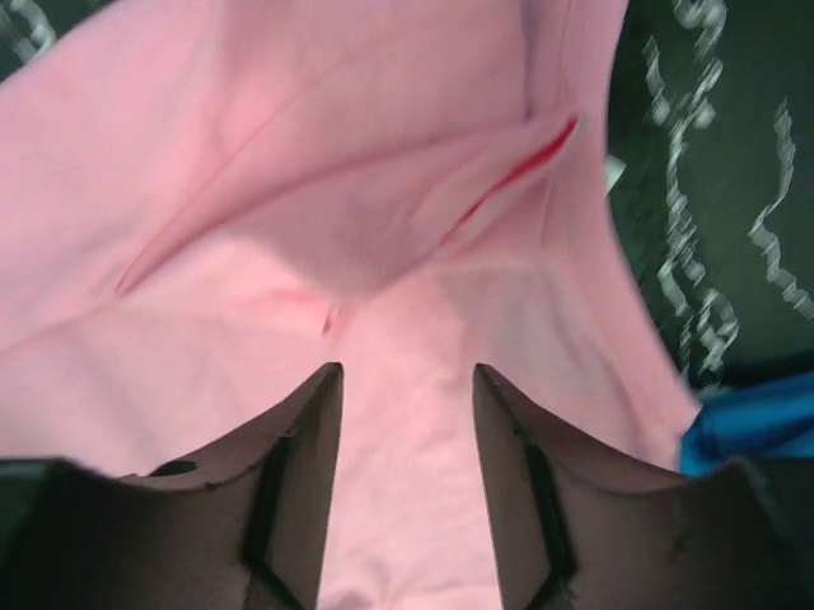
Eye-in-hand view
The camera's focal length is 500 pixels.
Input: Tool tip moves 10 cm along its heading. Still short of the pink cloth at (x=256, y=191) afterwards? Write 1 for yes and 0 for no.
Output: 0
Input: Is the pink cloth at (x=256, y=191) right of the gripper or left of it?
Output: left
